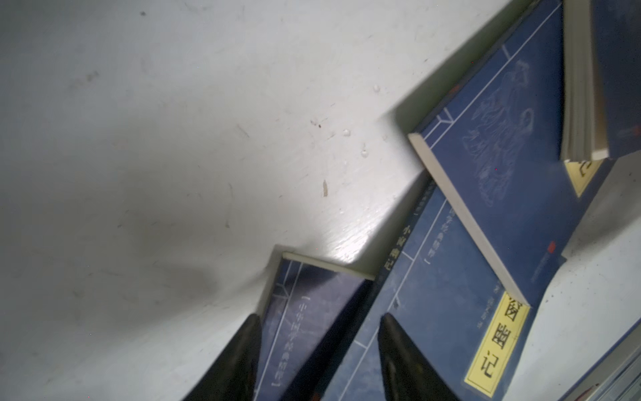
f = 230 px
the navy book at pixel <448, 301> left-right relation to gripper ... Right
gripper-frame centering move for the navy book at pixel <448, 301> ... 0.076 metres to the right / 0.023 metres down
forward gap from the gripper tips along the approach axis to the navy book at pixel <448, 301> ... 0.030 metres
